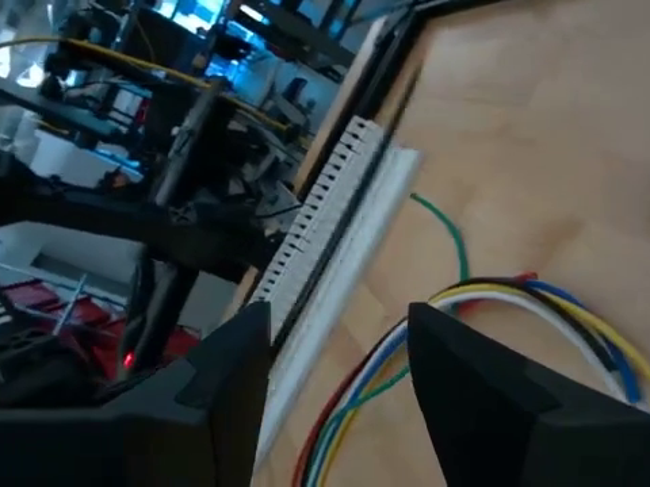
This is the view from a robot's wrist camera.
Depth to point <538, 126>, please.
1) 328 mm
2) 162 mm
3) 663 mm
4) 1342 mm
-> 1
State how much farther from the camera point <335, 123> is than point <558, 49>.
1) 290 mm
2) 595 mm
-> 1
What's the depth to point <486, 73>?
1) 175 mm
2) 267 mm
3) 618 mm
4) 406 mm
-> 4
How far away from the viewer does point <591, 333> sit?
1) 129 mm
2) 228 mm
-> 2
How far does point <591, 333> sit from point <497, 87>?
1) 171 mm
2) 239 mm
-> 2
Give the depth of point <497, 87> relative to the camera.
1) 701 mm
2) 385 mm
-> 2
